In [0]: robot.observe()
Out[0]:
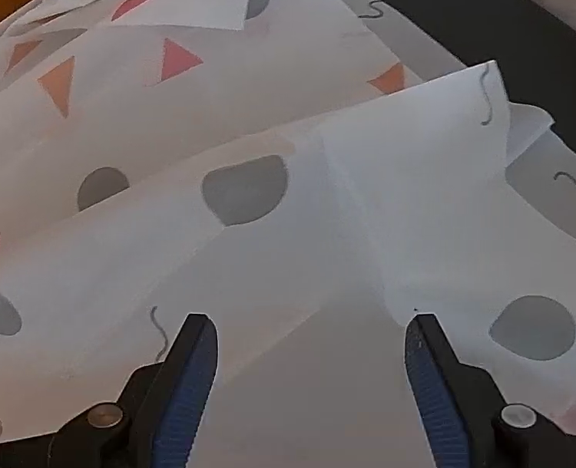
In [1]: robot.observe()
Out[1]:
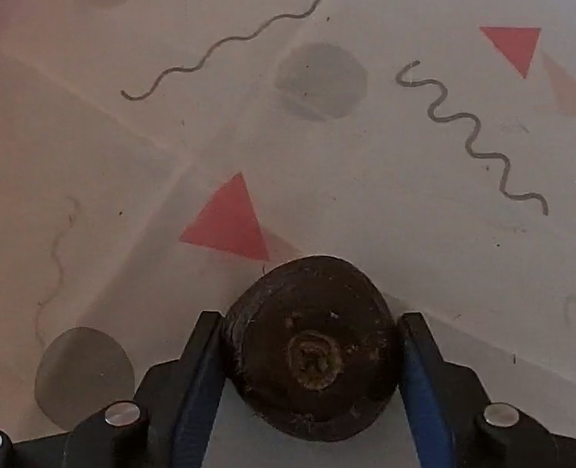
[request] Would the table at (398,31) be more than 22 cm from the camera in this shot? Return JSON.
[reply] {"value": false}
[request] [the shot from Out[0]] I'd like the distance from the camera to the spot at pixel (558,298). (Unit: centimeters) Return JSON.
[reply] {"value_cm": 13.8}
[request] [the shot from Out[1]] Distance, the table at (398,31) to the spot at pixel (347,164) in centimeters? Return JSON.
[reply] {"value_cm": 5.9}
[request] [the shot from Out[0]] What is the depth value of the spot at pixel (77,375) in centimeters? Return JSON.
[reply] {"value_cm": 19.0}
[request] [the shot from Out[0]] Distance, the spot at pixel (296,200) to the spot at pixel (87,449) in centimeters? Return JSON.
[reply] {"value_cm": 10.7}
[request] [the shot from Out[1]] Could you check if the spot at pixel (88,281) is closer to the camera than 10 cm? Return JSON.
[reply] {"value": false}
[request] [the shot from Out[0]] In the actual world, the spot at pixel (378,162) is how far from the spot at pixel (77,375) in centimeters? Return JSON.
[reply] {"value_cm": 15.6}
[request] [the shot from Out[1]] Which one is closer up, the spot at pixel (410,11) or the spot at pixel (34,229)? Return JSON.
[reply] {"value": "spot at pixel (34,229)"}
